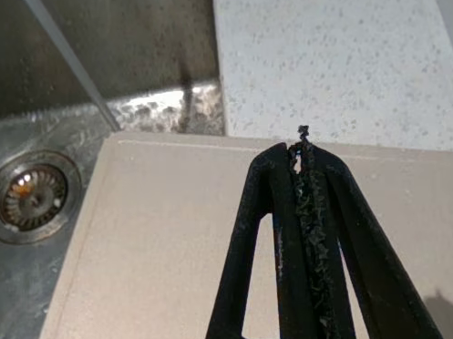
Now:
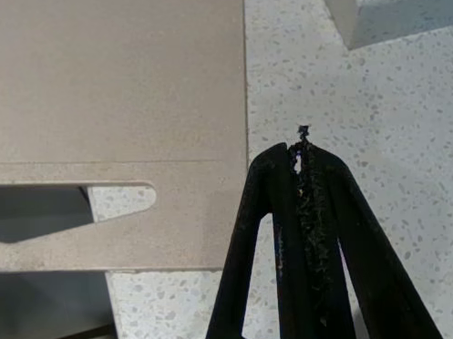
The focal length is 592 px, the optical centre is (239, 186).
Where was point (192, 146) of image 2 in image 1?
out of view
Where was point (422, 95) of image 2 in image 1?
out of view
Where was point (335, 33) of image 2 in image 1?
out of view
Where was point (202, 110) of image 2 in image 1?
out of view
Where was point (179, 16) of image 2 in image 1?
out of view
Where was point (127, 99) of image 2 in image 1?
out of view
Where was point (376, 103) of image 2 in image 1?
out of view
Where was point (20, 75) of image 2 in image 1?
out of view
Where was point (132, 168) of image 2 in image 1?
out of view
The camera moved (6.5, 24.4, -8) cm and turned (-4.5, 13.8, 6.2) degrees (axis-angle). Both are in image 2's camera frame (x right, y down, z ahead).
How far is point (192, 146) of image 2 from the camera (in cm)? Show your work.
Same point in image 1: out of view, so can't triangulate
Estimated depth ≈ 33.0 cm
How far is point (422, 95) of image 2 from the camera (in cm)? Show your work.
Same point in image 1: out of view, so can't triangulate
Estimated depth ≈ 34.9 cm
